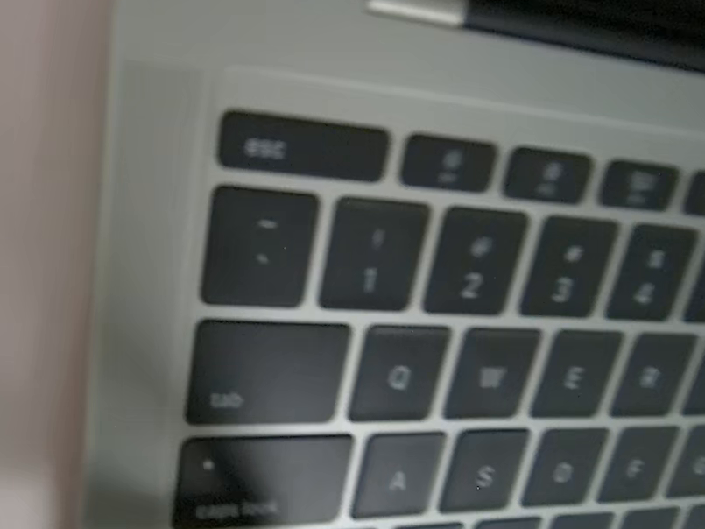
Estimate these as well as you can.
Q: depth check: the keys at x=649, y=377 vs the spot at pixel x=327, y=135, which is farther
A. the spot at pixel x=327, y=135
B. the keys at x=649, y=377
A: B
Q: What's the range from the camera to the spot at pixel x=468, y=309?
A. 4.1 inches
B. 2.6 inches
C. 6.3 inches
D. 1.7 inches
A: A
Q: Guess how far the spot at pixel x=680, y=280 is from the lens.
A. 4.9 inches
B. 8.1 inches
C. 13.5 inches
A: A
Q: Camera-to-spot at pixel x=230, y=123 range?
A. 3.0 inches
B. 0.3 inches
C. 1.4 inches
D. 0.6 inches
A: A
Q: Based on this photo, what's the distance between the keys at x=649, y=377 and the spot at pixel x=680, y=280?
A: 0.7 inches
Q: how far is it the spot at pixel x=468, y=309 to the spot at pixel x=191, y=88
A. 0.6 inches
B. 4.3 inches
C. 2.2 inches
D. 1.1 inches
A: C
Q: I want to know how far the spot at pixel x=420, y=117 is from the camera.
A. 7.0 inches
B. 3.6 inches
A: B
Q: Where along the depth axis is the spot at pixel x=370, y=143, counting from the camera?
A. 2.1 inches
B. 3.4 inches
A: B
